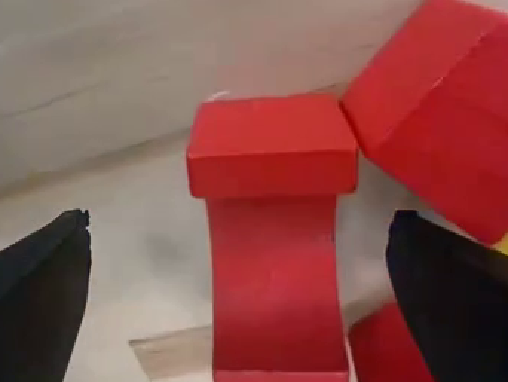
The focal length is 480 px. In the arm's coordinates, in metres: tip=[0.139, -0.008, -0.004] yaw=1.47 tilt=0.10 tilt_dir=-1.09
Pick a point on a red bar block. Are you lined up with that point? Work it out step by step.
Red bar block: at (274, 149)
Going straight down, the gripper lands at: (241, 231)
Gap right in the image ~ 0.004 m
Gap up in the image ~ 0.028 m
Image right, in the arm's axes = (cos(yaw), sin(yaw)) = (cos(1.47), sin(1.47)) = (0.101, 0.995)
Image up, in the arm's axes = (-sin(yaw), cos(yaw)) = (-0.995, 0.101)
Move = gap right * image right + gap up * image up = 0.004 * (0.101, 0.995) + 0.028 * (-0.995, 0.101) = (-0.027, 0.007) m
Goal = tip + move = (0.139, -0.008) + (-0.027, 0.007) = (0.112, -0.001) m
Length of the move = sqrt((-0.027)**2 + 0.007**2) = 0.028 m
Lined up (within 0.02 m)? 0.028 >= 0.02, so no
